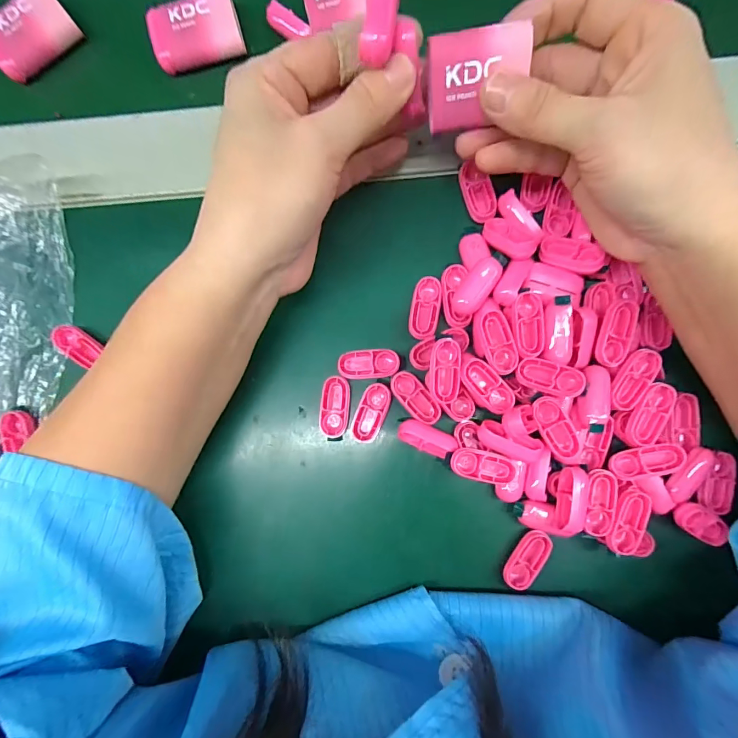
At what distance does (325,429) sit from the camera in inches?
8.95

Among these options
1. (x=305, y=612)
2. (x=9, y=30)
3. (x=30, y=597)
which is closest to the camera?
(x=30, y=597)

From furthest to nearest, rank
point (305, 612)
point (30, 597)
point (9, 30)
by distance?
point (9, 30), point (305, 612), point (30, 597)

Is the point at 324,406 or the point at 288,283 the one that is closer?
the point at 288,283

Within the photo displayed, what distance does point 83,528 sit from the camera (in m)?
0.166

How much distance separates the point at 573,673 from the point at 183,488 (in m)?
0.220

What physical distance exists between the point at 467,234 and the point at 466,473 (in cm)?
13.3

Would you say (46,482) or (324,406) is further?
(324,406)

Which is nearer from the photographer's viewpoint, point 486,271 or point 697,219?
point 697,219

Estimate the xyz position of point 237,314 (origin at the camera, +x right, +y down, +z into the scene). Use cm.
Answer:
(-5.6, -2.2, 18.3)

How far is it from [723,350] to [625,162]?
99mm

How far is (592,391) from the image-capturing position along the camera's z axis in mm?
207

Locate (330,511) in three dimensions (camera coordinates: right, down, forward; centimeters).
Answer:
(-2.2, 8.5, 23.3)

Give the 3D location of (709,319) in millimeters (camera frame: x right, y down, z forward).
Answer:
(154, -21, 181)

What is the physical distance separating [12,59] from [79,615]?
30.7 cm

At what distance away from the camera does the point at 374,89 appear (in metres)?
0.181

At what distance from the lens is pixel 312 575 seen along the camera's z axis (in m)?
0.224

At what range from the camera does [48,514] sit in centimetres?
16.2

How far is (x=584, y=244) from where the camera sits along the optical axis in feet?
0.724

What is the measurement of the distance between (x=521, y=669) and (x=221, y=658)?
0.149 meters

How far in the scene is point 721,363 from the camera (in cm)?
18.8

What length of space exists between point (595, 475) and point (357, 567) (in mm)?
141

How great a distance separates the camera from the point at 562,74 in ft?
0.639
